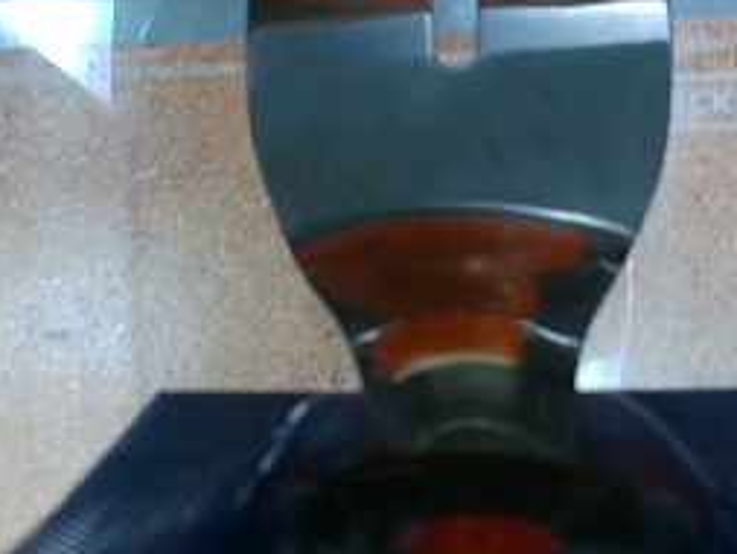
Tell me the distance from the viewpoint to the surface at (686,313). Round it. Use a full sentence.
The distance between the lens and the surface at (686,313) is 24 centimeters.
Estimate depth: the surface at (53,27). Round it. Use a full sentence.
The surface at (53,27) lies at roughly 18 centimeters from the camera.
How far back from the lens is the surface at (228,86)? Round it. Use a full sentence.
From the viewpoint of this photo, the surface at (228,86) is 24 centimeters away.
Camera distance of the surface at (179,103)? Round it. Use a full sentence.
The estimated depth of the surface at (179,103) from the camera is 24 centimeters.
